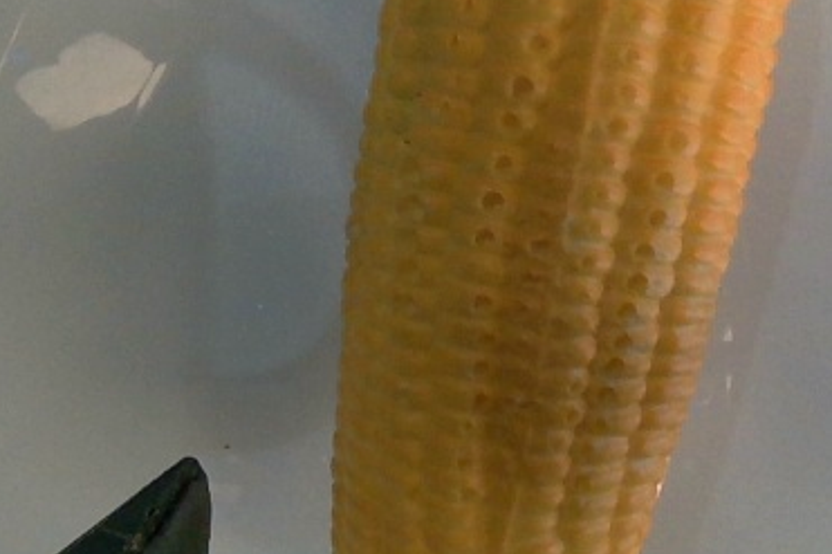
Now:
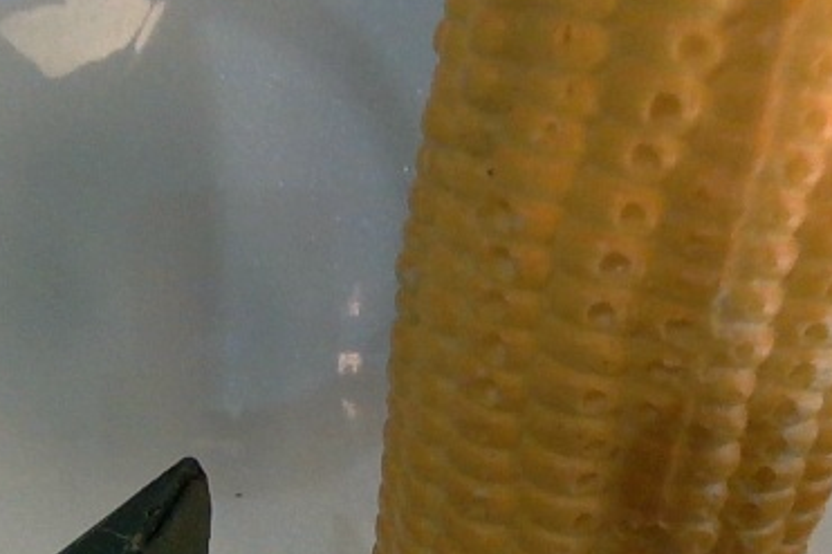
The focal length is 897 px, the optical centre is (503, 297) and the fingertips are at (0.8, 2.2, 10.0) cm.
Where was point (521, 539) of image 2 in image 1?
[437, 420]
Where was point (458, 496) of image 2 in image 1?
[391, 393]
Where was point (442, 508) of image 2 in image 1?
[380, 406]
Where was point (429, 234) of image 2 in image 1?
[367, 197]
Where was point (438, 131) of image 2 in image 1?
[373, 118]
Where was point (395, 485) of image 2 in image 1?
[350, 400]
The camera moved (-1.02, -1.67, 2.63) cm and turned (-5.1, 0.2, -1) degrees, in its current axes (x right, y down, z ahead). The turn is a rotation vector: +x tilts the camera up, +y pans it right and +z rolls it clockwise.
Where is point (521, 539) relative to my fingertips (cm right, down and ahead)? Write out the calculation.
In image 1: (437, 420)
Lens distortion: small
With the camera's turn undone = (437, 420) rotated by (5.1, -0.2, 1) degrees = (433, 338)
Parallax in y = 338 - 539 = -201 px
Pixels from centre = 338 - 297 = 41 px
Depth = (focal length · move down - pixels from centre · move ahead) / parallax = (897 · (-1.67) - 41 · 2.63) / (-201) = (-1497.99 - 107.83) / (-201) = -1605.82 / (-201) = 8.0 cm
Right of the camera = (x - centre x) · depth / focal length = (521 - 503) · 8.0 / 897 = 0.2 cm
Down from the camera = (y - centre y) · depth / focal length = (539 - 297) · 8.0 / 897 = 2.2 cm
From the fingertips = (right, down, depth) - fingertips = (0.2, 2.2, 8.0) - (0.8, 2.2, 10.0) = (-0.6, 0.0, -2.0) cm
Between the fingers? maybe
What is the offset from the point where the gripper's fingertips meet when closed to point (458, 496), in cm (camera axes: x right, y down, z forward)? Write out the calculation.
In image 1: (391, 393)
Lens distortion: small
With the camera's turn undone = (391, 393) rotated by (5.1, -0.2, 1) degrees = (387, 311)
Parallax in y = 311 - 496 = -185 px
Pixels from centre = 311 - 297 = 14 px
Depth = (focal length · move down - pixels from centre · move ahead) / parallax = (897 · (-1.67) - 14 · 2.63) / (-185) = (-1497.99 - 36.82) / (-185) = -1534.81 / (-185) = 8.3 cm
Right of the camera = (x - centre x) · depth / focal length = (458 - 503) · 8.3 / 897 = -0.4 cm
Down from the camera = (y - centre y) · depth / focal length = (496 - 297) · 8.3 / 897 = 1.8 cm
From the fingertips = (right, down, depth) - fingertips = (-0.4, 1.8, 8.3) - (0.8, 2.2, 10.0) = (-1.2, -0.4, -1.7) cm
Between the fingers? maybe
